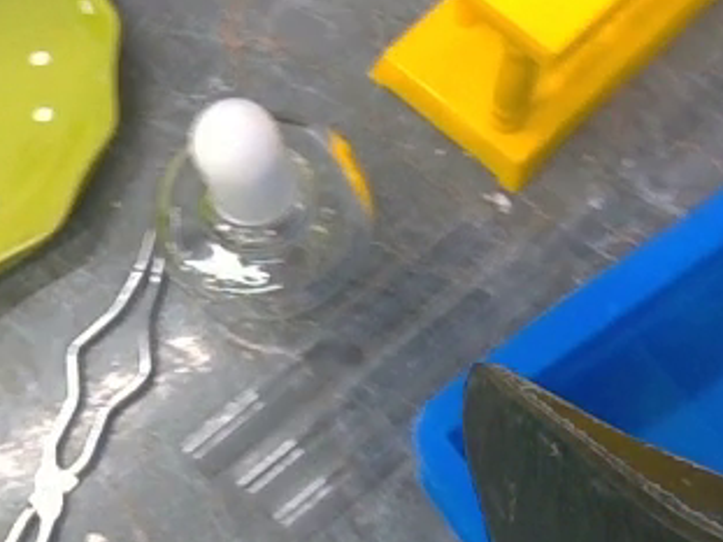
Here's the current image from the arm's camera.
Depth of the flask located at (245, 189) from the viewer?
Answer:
Roughly 27.7 cm from the viewpoint.
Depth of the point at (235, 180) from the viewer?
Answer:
Roughly 27.2 cm from the viewpoint.
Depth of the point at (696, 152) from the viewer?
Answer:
Roughly 37.6 cm from the viewpoint.
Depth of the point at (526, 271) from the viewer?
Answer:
Roughly 36.0 cm from the viewpoint.
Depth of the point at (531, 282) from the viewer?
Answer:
Roughly 35.9 cm from the viewpoint.
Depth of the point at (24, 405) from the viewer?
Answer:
Roughly 34.3 cm from the viewpoint.
